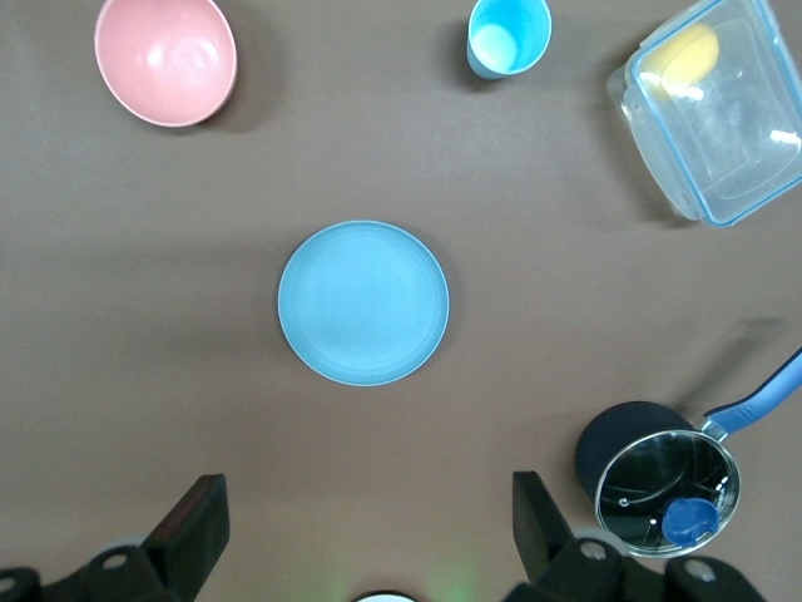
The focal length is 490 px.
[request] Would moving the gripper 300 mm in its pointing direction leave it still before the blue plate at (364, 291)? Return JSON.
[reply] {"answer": true}
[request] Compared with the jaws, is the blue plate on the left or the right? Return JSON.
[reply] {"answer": "left"}
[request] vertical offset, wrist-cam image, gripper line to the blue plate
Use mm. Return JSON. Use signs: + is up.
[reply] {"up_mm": 24}
